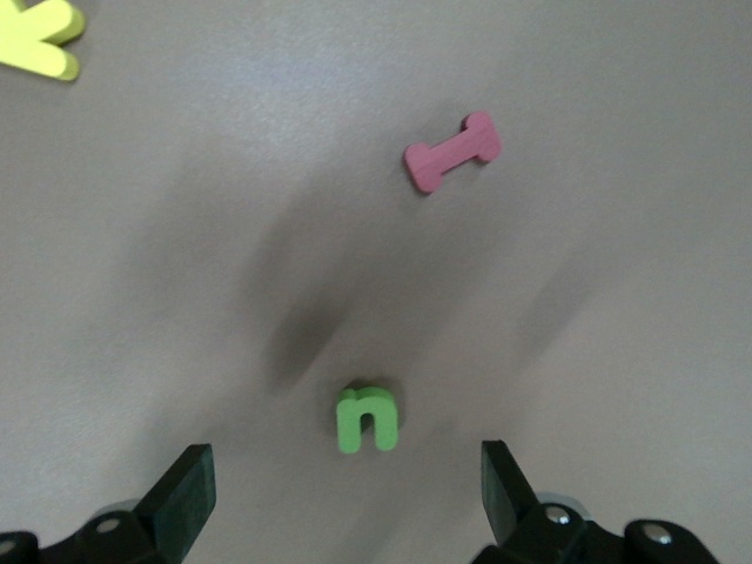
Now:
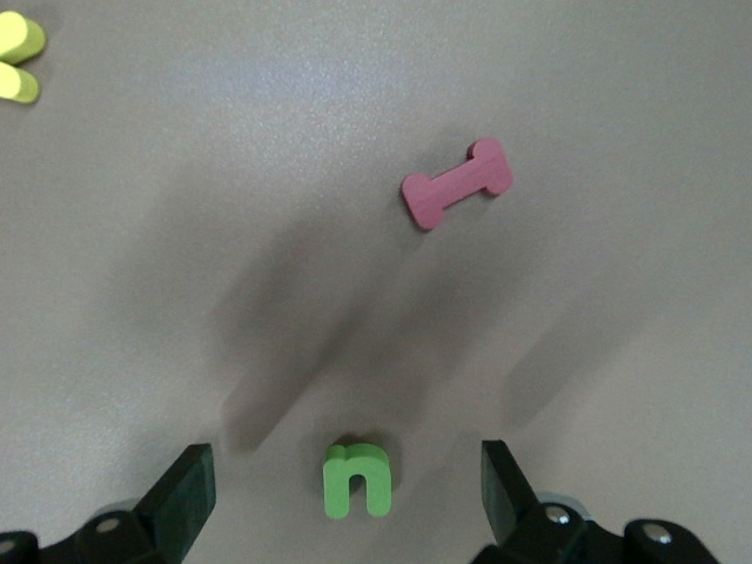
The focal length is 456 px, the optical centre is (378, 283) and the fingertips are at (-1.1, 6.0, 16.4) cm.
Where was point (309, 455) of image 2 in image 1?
[323, 398]
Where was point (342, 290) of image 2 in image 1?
[351, 250]
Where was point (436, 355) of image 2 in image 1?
[437, 308]
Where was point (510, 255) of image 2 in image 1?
[500, 216]
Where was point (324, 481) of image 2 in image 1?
[338, 420]
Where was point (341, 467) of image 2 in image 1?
[353, 406]
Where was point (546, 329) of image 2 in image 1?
[534, 282]
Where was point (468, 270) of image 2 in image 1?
[463, 230]
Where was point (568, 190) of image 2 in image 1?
[549, 158]
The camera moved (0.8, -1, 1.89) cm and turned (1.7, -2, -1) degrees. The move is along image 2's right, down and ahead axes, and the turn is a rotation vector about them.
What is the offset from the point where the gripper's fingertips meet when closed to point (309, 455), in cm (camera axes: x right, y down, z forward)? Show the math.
Match in image 1: (323, 398)
Lens distortion: small
Without the rotation = (323, 398) rotated by (-1.7, 2, 1) degrees = (337, 411)
Disparity in y = 411 - 455 = -44 px
Pixels from centre = 411 - 283 = 128 px
Depth = (focal length * move down - pixels from centre * move ahead) / disparity = (456 * (-1) - 128 * 1.89) / (-44) = (-456 - 241.92) / (-44) = -697.92 / (-44) = 15.9 cm
Right of the camera = (x - centre x) * depth / focal length = (309 - 378) * 15.9 / 456 = -2.4 cm
Down from the camera = (y - centre y) * depth / focal length = (455 - 283) * 15.9 / 456 = 6.0 cm
From the fingertips = (right, down, depth) - fingertips = (-2.4, 6.0, 15.9) - (-1.1, 6.0, 16.4) = (-1.3, 0.0, -0.5) cm
Between the fingers? yes
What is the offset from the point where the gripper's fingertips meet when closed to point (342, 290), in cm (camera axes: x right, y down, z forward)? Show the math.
Match in image 1: (351, 250)
Lens distortion: small
Without the rotation = (351, 250) rotated by (-1.7, 2, 1) degrees = (367, 263)
Disparity in y = 263 - 290 = -27 px
Pixels from centre = 263 - 283 = -20 px
Depth = (focal length * move down - pixels from centre * move ahead) / disparity = (456 * (-1) - (-20) * 1.89) / (-27) = (-456 - (-37.8)) / (-27) = -418.2 / (-27) = 15.5 cm
Right of the camera = (x - centre x) * depth / focal length = (342 - 378) * 15.5 / 456 = -1.2 cm
Down from the camera = (y - centre y) * depth / focal length = (290 - 283) * 15.5 / 456 = 0.2 cm
From the fingertips = (right, down, depth) - fingertips = (-1.2, 0.2, 15.5) - (-1.1, 6.0, 16.4) = (-0.1, -5.8, -0.9) cm
Between the fingers? no
